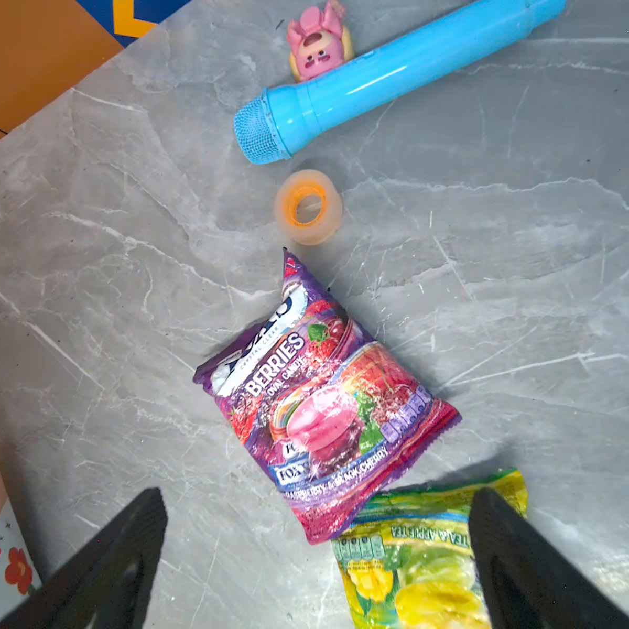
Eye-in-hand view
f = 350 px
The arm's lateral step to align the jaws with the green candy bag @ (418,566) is 6 cm right.
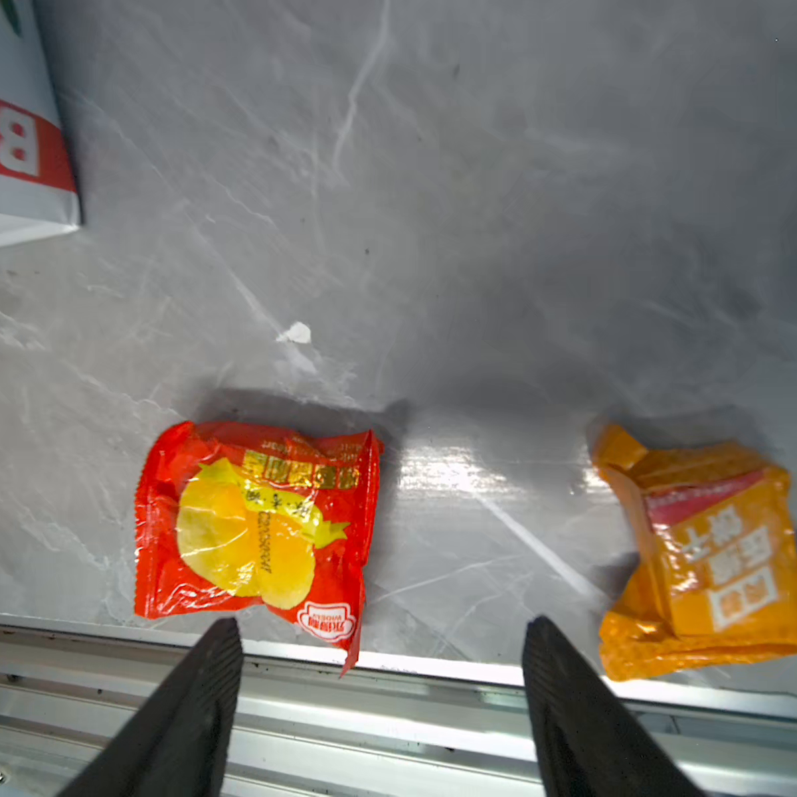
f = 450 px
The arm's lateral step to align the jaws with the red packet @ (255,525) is 4 cm left.
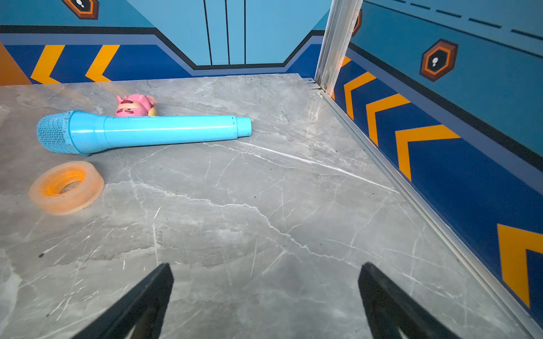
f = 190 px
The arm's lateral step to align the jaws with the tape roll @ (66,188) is 20 cm left.
